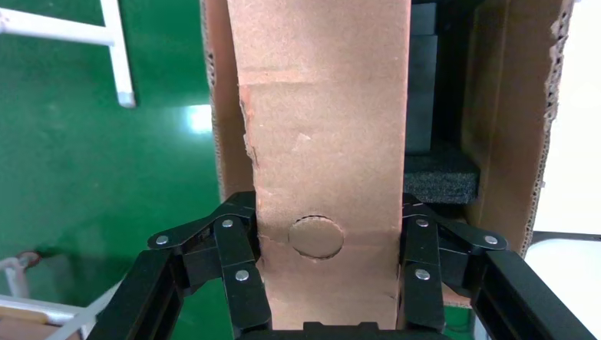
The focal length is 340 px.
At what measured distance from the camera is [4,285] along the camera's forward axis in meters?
1.826

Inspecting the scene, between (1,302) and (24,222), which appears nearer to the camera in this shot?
(1,302)

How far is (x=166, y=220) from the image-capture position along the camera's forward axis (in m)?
1.710

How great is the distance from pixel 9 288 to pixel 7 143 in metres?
0.812

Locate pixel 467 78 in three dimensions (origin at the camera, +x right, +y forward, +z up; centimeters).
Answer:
(22.6, 45.4, 12.4)

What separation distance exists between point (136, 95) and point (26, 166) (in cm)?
87.1

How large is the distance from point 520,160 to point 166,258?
317mm

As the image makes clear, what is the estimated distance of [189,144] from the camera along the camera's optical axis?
155.1 cm

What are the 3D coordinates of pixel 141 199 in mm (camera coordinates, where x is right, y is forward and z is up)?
(-821, 1706, -151)

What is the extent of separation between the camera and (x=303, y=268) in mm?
131

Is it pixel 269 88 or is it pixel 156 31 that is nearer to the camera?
pixel 269 88

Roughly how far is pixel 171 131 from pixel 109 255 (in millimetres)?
889

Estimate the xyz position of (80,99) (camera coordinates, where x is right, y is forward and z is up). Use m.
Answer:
(-1.079, 1.615, 0.347)

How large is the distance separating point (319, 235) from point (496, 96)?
328mm

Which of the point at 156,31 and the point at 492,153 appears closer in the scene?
the point at 492,153

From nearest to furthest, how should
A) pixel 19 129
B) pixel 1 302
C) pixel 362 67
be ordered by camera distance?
pixel 362 67 < pixel 1 302 < pixel 19 129

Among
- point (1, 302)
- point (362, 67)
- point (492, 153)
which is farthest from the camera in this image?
point (1, 302)

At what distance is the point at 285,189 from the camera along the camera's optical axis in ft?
0.402

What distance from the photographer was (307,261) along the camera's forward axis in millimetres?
130

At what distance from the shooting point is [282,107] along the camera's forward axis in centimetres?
11.4

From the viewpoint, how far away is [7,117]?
5.748 feet

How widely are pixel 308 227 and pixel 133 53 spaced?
1654mm

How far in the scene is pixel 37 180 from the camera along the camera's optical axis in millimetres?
1828
